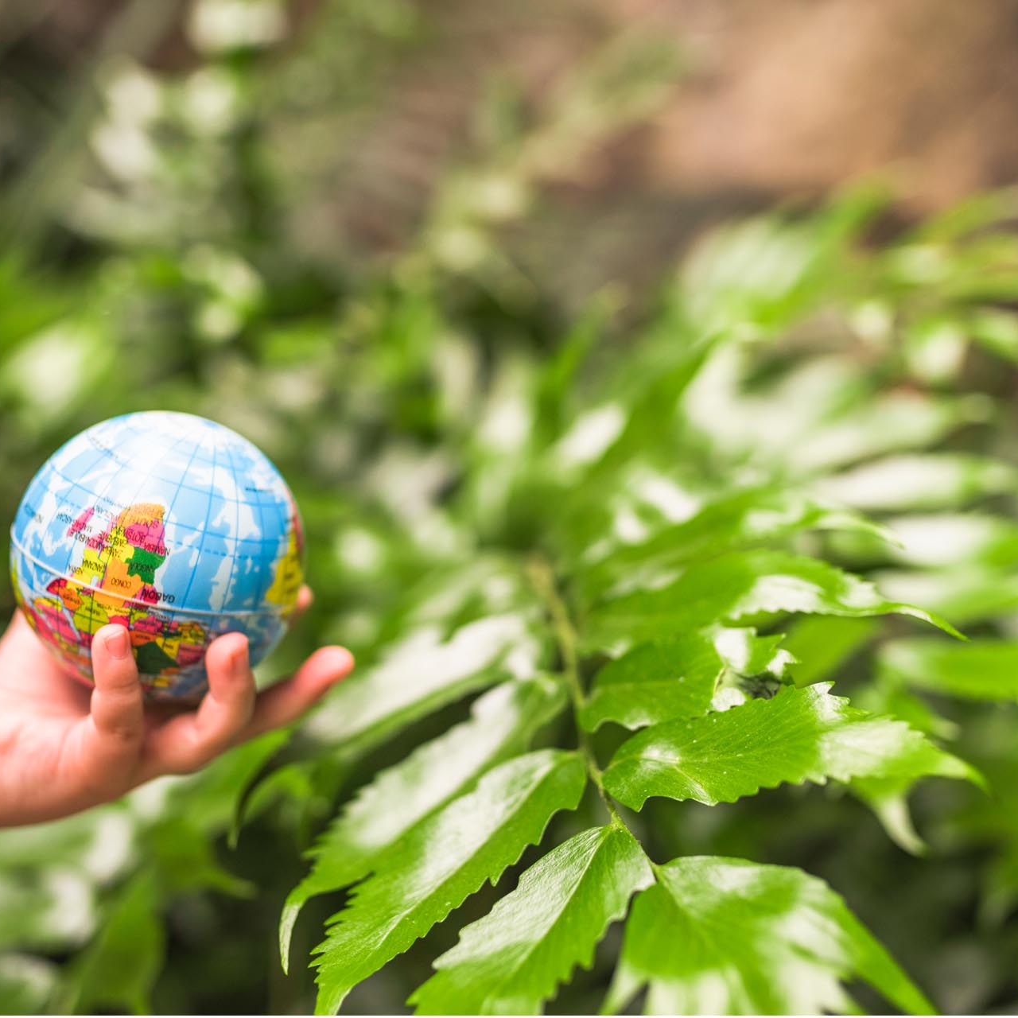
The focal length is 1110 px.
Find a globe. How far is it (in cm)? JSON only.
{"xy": [157, 548], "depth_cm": 26.1}
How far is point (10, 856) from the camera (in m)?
0.375
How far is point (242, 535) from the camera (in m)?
0.271
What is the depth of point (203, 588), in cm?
26.5
